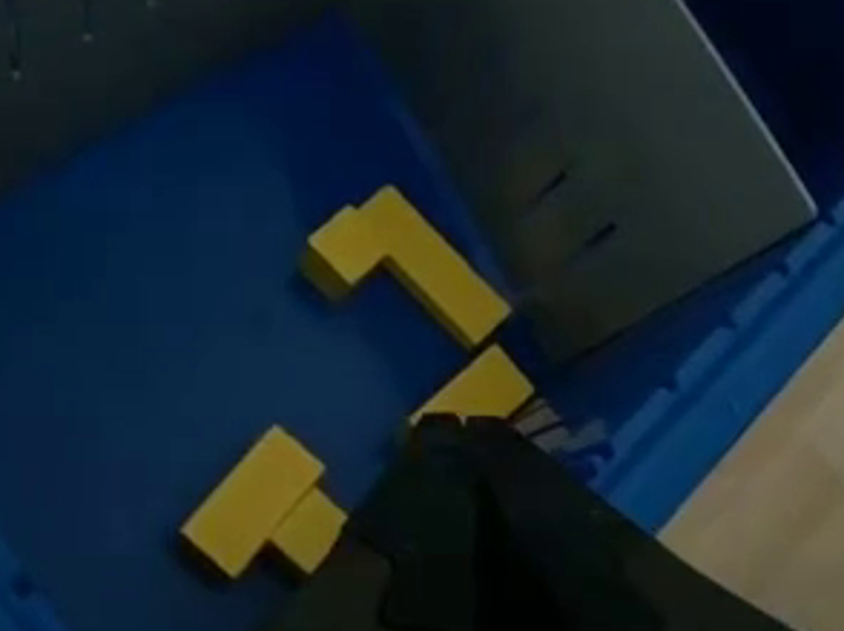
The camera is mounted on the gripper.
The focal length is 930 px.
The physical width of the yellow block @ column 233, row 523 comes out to 2.9 cm.
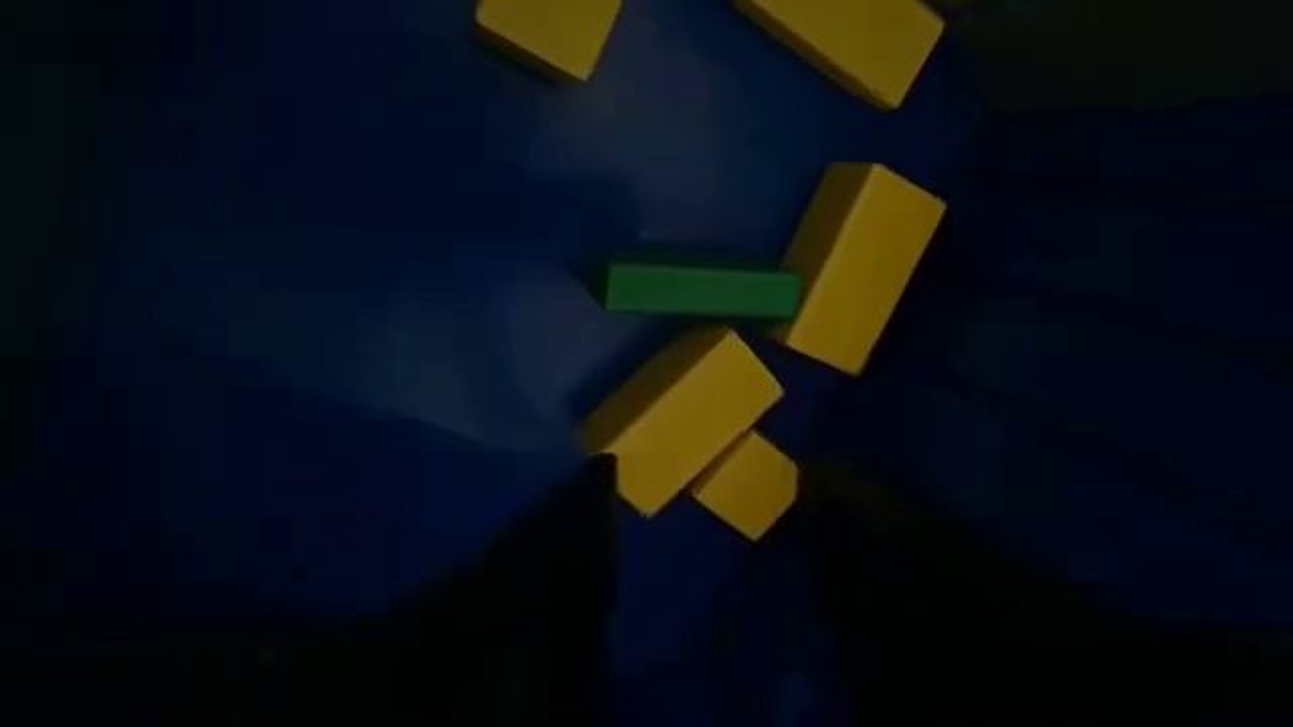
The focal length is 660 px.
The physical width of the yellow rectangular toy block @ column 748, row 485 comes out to 2.8 cm.
